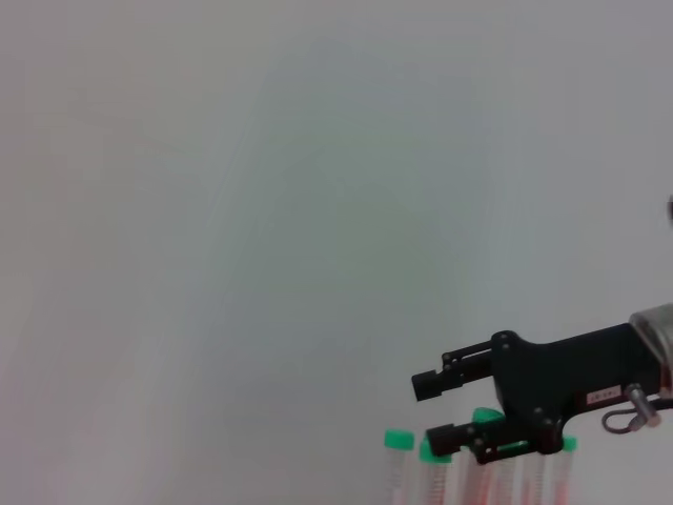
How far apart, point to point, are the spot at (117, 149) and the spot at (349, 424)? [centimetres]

About 32.9 cm.

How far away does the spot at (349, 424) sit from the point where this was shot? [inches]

About 24.3 in.

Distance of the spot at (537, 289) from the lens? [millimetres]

About 668 mm.

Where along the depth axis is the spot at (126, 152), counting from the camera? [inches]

About 21.5 in.

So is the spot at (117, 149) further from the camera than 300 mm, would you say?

Yes.

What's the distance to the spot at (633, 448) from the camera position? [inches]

About 28.7 in.

